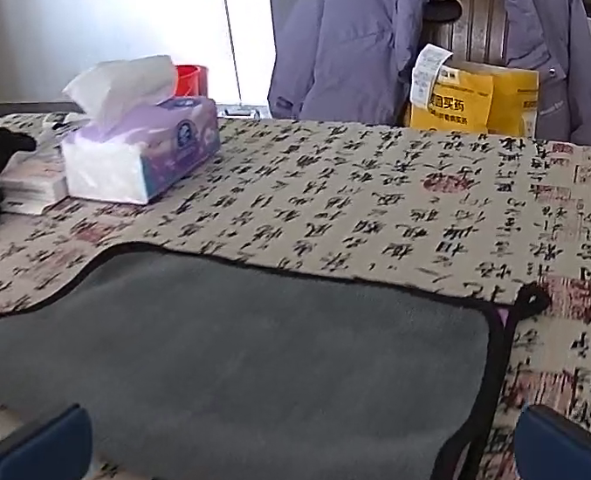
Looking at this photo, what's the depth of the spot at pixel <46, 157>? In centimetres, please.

About 66 centimetres.

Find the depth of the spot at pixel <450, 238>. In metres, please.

About 0.46 metres.

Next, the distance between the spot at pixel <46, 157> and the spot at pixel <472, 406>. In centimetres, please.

About 53 centimetres.

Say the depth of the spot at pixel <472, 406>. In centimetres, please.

About 29 centimetres.

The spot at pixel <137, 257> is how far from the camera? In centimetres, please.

About 46 centimetres.

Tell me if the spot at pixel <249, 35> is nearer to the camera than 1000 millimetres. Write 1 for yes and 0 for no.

0

